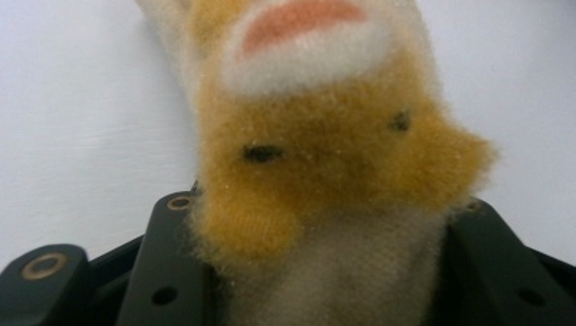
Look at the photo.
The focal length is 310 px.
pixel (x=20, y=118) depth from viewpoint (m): 0.12
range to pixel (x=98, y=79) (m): 0.12
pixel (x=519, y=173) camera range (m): 0.13
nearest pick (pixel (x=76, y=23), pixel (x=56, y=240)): pixel (x=56, y=240)
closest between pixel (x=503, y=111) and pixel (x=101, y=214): pixel (x=101, y=214)
